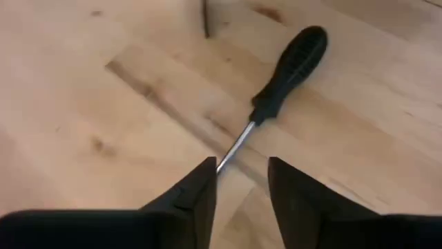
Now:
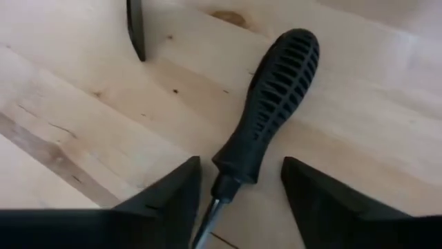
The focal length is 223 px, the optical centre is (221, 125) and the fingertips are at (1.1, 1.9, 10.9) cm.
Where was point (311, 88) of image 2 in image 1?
[320, 65]
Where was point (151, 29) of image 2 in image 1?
[213, 17]
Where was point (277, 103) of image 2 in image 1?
[295, 69]
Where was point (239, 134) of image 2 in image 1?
[270, 85]
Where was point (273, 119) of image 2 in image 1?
[291, 79]
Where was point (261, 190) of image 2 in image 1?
[279, 126]
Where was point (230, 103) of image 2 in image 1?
[264, 71]
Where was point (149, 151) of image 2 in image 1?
[210, 95]
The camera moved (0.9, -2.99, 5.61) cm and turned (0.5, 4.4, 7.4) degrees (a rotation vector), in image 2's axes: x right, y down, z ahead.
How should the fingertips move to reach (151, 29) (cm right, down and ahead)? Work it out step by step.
Match in image 1: (213, 17)
Lens distortion: small
Without the rotation = (213, 17) rotated by (-0.5, -4.4, -7.4) degrees = (182, 22)
Shift in x = 182 - 151 = 31 px
Pixels from centre = 182 - 221 = -39 px
Depth = (focal length × move right - pixels from centre × move ahead) / shift = (223 × 0.9 - (-39) × 5.61) / 31 = (200.7 - (-218.79)) / 31 = 419.49 / 31 = 13.5 cm
Right of the camera = (x - centre x) × depth / focal length = (151 - 221) × 13.5 / 223 = -4.2 cm
Down from the camera = (y - centre y) × depth / focal length = (29 - 125) × 13.5 / 223 = -5.8 cm
Offset = (right, down, depth) - fingertips = (-4.2, -5.8, 13.5) - (1.1, 1.9, 10.9) = (-5.3, -7.7, 2.6) cm
If I closed now, would that point be between the fingertips? no
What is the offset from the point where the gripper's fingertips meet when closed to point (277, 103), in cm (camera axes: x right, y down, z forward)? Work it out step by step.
Match in image 1: (295, 69)
Lens distortion: small
Without the rotation = (295, 69) rotated by (-0.5, -4.4, -7.4) degrees = (269, 64)
Shift in y = 64 - 103 = -39 px
Pixels from centre = 64 - 125 = -61 px
Depth = (focal length × move down - pixels from centre × move ahead) / shift = (223 × (-2.99) - (-61) × 5.61) / (-39) = (-666.77 - (-342.21)) / (-39) = -324.56 / (-39) = 8.3 cm
Right of the camera = (x - centre x) × depth / focal length = (277 - 221) × 8.3 / 223 = 2.1 cm
Down from the camera = (y - centre y) × depth / focal length = (103 - 125) × 8.3 / 223 = -0.8 cm
Offset = (right, down, depth) - fingertips = (2.1, -0.8, 8.3) - (1.1, 1.9, 10.9) = (1.0, -2.7, -2.6) cm
If I closed now, would that point be between the fingertips? no
